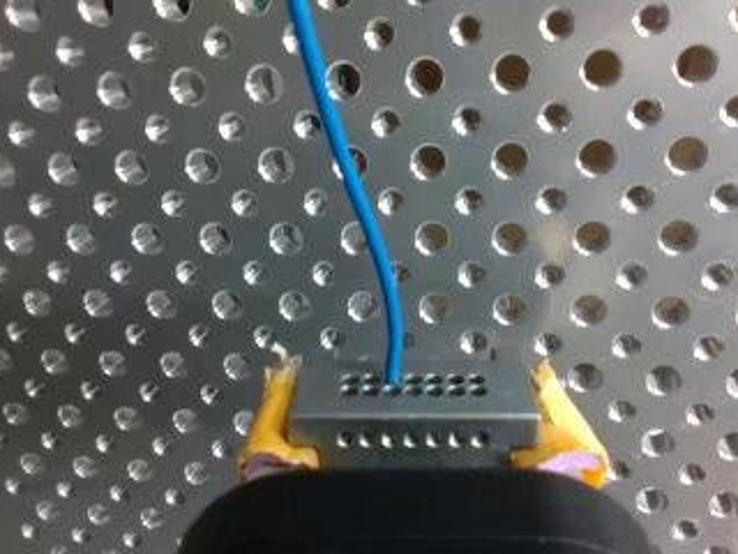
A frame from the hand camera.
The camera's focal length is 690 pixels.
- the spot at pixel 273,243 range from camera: 19.1 cm
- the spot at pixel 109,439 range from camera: 23.0 cm
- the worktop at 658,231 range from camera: 16.8 cm
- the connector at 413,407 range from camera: 11.5 cm
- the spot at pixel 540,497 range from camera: 7.8 cm
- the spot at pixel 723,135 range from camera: 15.7 cm
